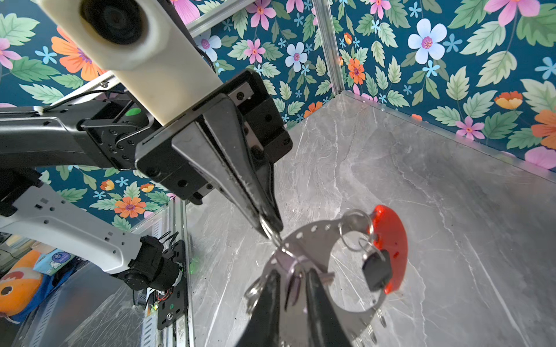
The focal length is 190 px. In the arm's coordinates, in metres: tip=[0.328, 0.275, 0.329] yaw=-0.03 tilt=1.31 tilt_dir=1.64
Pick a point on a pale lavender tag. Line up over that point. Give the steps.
Pale lavender tag: at (296, 282)
Spot straight below the gripper: (289, 279)
Error right in the image ≈ 0.003 m
Error up in the image ≈ -0.002 m
Image right, in the arm's axes = (cos(yaw), sin(yaw)) = (cos(-0.03), sin(-0.03)) = (1.000, -0.030)
Image up, in the arm's axes = (-sin(yaw), cos(yaw)) = (0.030, 1.000)
Move = error right * image right + error up * image up = 0.003 * (1.000, -0.030) + (-0.002) * (0.030, 1.000) = (0.003, -0.002) m
New position = tip + move = (0.328, 0.275) + (0.003, -0.002) = (0.331, 0.273) m
Length of the move = sqrt(0.003^2 + (-0.002)^2) = 0.004 m
Lined up to begin with (within 0.02 m)? 0.004 < 0.02, so yes
